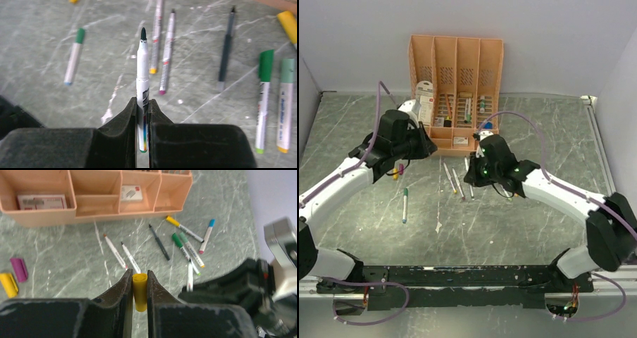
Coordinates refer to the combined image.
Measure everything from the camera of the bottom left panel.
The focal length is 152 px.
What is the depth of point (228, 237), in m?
0.510
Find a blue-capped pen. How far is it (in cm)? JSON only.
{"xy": [207, 234], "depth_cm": 45.2}
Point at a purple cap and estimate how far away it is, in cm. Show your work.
Position in the image: (19, 269)
Edges: (16, 257), (24, 282)
Size in pixels = √((24 - 16)² + (282 - 257)²) = 26 px
Real size ≈ 4.2 cm
Depth = focal length · real size / size in pixels = 152 · 4.2 / 26 = 24.6 cm
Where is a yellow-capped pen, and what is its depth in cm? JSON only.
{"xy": [184, 230], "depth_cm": 41.6}
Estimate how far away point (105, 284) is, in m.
0.316
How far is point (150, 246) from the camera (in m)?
0.369
